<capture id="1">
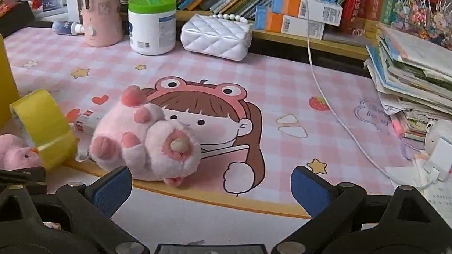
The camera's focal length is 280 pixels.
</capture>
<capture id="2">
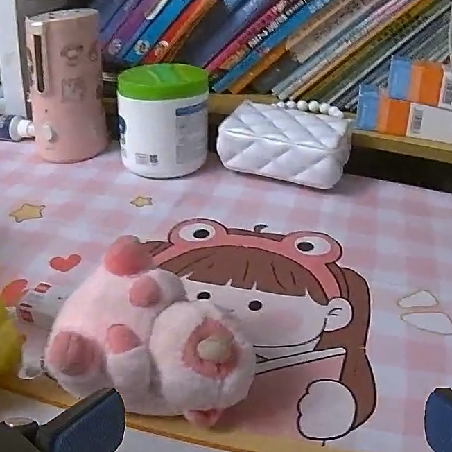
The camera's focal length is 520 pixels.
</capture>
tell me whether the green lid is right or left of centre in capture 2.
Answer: left
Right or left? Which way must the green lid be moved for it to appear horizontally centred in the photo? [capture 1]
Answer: right
